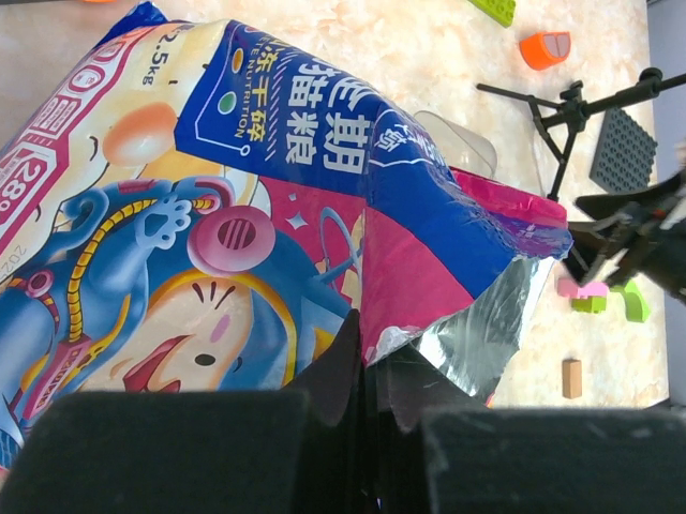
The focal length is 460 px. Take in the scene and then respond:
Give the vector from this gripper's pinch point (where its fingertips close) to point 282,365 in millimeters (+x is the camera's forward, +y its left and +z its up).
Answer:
(14, 31, -18)

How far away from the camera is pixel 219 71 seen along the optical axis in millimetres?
196

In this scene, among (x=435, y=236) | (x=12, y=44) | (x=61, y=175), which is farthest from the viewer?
(x=12, y=44)

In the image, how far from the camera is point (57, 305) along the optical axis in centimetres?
19.1

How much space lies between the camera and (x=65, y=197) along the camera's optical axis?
202 millimetres

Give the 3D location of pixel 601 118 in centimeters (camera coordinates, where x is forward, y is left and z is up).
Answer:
(66.5, -38.8, 20.8)

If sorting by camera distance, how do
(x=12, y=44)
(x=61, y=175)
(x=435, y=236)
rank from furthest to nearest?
1. (x=12, y=44)
2. (x=61, y=175)
3. (x=435, y=236)

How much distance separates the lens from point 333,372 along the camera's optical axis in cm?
9.2

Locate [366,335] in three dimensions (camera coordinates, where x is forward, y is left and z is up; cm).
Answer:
(11.0, -0.6, -1.9)

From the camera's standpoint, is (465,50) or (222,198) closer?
(222,198)

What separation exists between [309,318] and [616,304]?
675 mm

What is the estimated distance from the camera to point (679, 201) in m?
0.365

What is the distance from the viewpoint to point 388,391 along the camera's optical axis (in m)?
0.081

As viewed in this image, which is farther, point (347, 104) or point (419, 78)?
point (419, 78)

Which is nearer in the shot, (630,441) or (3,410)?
(630,441)

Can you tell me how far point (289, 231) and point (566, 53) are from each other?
1.876 feet

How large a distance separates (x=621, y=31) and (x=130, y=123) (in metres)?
0.771

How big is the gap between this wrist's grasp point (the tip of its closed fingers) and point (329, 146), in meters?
0.062

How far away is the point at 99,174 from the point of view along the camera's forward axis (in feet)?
0.656

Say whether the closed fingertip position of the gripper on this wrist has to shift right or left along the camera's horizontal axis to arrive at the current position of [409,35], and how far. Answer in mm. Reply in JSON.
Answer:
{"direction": "right", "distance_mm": 65}

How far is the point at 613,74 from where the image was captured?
0.677 metres

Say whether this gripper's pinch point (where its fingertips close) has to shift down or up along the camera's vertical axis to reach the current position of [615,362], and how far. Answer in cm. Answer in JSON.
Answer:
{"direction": "down", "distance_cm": 14.2}

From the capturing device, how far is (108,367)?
181mm

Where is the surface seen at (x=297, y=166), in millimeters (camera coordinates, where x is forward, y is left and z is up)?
(172, 16, 33)

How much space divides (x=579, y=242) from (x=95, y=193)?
1.309 ft

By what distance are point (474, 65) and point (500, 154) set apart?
0.112m

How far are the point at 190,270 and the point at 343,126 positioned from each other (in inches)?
3.10
